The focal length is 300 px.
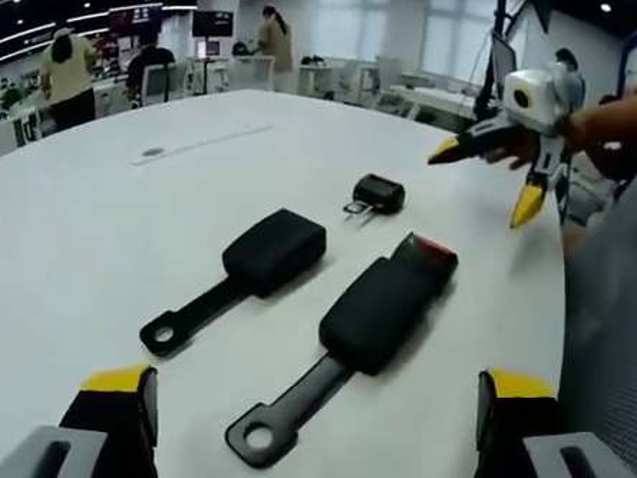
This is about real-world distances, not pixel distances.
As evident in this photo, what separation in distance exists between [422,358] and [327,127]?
56.2 centimetres

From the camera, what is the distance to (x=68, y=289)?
0.637 feet

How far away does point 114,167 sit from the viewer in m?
0.400

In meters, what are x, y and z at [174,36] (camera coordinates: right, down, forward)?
(-2.796, -3.908, 4.472)

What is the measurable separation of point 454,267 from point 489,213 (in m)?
0.201

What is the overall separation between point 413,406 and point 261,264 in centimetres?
14.1

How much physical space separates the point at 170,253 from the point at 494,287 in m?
0.299

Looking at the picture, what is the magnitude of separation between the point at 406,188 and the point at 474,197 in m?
0.109

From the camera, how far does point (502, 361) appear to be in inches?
7.20

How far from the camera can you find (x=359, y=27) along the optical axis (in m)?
4.143

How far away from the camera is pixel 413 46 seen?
151.50 inches

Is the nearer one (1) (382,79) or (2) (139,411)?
(2) (139,411)

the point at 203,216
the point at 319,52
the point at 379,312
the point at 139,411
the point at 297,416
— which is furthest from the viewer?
the point at 319,52

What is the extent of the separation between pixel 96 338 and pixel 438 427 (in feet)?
0.756

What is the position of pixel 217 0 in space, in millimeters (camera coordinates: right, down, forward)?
(-1930, -4561, 4294)

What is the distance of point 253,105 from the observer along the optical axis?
0.797m

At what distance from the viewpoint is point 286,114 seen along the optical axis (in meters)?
0.718

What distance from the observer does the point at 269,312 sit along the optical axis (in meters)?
0.212

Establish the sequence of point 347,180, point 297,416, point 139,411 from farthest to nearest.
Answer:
1. point 347,180
2. point 297,416
3. point 139,411

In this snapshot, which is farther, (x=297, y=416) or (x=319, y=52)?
(x=319, y=52)

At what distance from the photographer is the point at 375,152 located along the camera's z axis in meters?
0.519

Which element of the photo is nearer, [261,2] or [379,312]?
[379,312]

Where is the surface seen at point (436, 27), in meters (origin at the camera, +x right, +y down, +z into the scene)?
(1.806, -3.128, 3.512)
